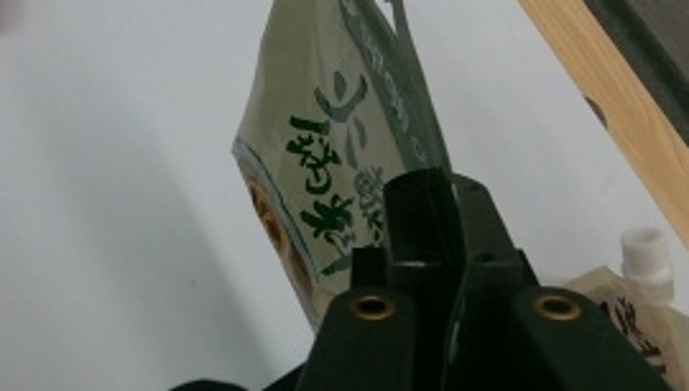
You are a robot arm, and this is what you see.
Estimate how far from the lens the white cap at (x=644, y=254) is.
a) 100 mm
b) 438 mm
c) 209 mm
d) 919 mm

c) 209 mm

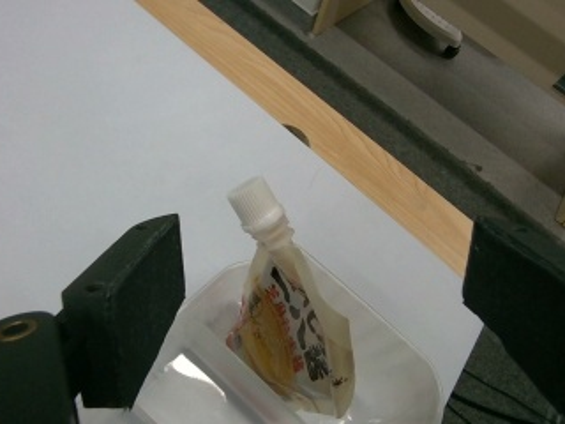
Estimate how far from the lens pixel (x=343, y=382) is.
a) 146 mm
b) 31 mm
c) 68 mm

a) 146 mm

